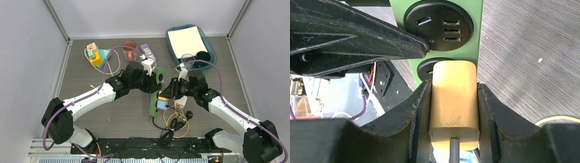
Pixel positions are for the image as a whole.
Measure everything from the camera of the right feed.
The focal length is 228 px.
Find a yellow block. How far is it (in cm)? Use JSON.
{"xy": [455, 100], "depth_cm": 12.1}
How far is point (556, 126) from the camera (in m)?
0.03
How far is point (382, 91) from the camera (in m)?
0.50
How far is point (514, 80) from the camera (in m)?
0.27
